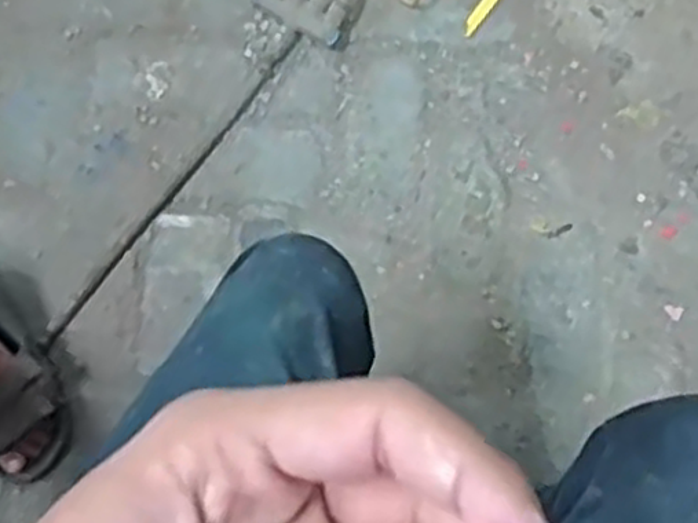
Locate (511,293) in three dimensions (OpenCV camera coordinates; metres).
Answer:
(0.196, 0.039, 1.143)

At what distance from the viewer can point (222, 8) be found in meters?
1.239

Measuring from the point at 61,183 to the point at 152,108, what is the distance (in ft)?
0.476

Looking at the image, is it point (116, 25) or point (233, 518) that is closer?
point (233, 518)

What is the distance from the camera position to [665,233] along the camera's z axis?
1.163 meters

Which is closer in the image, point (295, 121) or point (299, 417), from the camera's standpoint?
point (299, 417)

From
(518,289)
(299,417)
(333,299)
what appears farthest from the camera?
(518,289)

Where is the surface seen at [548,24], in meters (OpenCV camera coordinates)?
(0.262, -0.312, 1.222)

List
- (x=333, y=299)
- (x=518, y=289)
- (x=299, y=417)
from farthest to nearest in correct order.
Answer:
(x=518, y=289) → (x=333, y=299) → (x=299, y=417)

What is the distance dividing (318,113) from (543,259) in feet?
1.102

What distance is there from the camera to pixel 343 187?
46.76 inches

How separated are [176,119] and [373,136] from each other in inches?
9.83

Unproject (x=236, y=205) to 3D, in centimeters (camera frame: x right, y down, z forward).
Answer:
(-13.9, -7.0, 118.9)

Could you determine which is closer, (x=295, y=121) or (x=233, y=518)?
(x=233, y=518)

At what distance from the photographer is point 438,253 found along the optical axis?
1.148m

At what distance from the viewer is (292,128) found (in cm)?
120.2

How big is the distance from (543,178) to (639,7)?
10.68 inches

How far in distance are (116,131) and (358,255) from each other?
34.4 cm

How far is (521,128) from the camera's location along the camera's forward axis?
47.22 inches

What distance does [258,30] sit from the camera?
121.7cm

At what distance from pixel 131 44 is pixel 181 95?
104 mm

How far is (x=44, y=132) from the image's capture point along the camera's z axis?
1.209 metres

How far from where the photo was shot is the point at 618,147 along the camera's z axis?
1.188 meters
